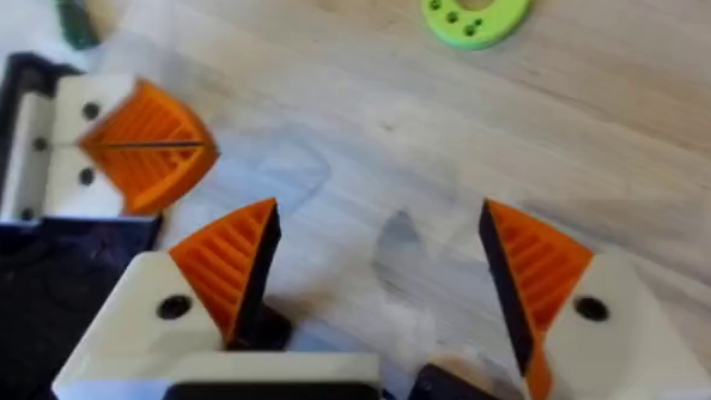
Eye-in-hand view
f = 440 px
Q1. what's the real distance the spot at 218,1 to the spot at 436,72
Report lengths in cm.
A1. 23.2

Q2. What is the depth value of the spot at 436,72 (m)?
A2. 0.378

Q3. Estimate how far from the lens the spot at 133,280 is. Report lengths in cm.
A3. 17.7

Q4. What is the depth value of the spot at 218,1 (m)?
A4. 0.437

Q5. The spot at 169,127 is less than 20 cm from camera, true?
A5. No

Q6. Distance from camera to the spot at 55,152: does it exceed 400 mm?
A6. No

